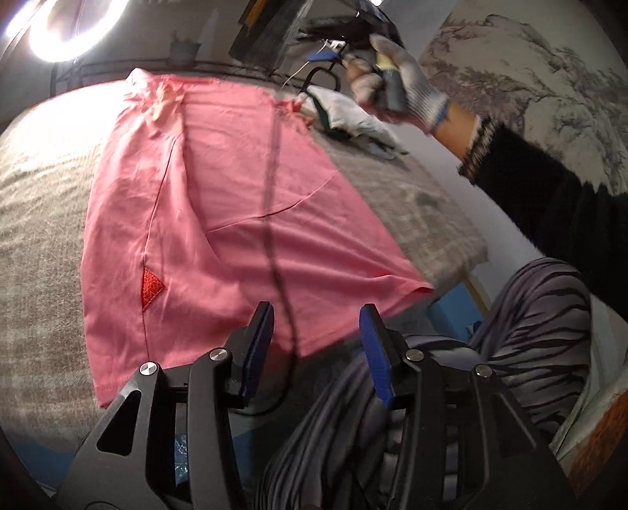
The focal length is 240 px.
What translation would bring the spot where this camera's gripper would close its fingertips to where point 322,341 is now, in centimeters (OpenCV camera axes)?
(0.6, 4.6, 7.5)

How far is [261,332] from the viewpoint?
0.308 ft

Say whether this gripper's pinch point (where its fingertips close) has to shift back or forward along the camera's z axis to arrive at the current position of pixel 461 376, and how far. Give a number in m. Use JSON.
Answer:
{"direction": "back", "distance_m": 0.065}

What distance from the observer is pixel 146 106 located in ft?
0.886

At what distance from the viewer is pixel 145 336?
0.134 m

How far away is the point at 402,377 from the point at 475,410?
1.12 inches

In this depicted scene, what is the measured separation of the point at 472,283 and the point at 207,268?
4.319ft

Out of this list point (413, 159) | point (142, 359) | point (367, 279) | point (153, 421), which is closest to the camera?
point (153, 421)

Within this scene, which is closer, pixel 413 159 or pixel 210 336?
pixel 210 336

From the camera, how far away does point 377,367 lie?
0.081 m

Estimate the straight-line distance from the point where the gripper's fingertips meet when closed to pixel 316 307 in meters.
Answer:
0.097

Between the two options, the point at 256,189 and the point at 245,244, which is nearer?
the point at 245,244

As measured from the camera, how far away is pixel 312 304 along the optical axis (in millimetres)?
226

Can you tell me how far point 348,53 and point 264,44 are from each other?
2.509 feet

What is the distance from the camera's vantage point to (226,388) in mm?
63

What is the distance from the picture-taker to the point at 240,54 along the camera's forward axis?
0.868 m

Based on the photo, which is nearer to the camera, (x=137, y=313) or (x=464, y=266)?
(x=137, y=313)

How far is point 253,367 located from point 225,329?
0.314ft

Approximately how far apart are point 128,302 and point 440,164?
4.589ft

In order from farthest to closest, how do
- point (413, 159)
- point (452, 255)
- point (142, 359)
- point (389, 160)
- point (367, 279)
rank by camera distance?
1. point (413, 159)
2. point (389, 160)
3. point (452, 255)
4. point (367, 279)
5. point (142, 359)

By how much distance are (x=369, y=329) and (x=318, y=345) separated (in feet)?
0.376

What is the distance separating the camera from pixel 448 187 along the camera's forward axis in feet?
3.737

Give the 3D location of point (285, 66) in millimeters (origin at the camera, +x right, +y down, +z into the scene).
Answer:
(-209, -1290, 1334)

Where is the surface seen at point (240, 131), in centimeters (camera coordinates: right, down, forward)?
(-12.3, -19.6, 35.0)

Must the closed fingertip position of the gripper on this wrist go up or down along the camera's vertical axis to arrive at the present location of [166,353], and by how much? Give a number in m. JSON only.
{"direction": "down", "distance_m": 0.038}

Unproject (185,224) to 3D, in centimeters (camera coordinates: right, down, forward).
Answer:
(-11.3, -2.2, 18.8)

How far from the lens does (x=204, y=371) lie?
2.56 inches
